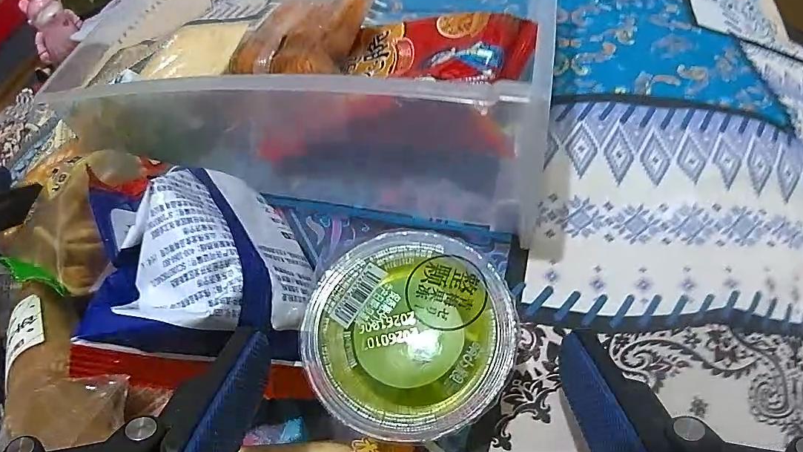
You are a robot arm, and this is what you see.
[request] If a horizontal line sweeps up the photo from its bottom edge, which would it touch first, the red packet located at <456, 48> or the green jelly cup?
[reply] the green jelly cup
[request] In a camera coordinate system whose z axis points into the scene, would the red packet located at <456, 48> sit at a lower z than the green jelly cup?
[reply] no
[request] If pixels are streamed from the bottom row upward, does the green jelly cup arrive after the red packet located at <456, 48>?
[reply] no
[request] If a depth map placed the red packet located at <456, 48> at the distance where the green jelly cup really is, would the mapped distance for the red packet located at <456, 48> be too low or too high?
[reply] too low
[request] Sorting the image centre and the blue-white bag located at <196, 256> by x ascending, which comes first, the centre or the object?
[reply] the object
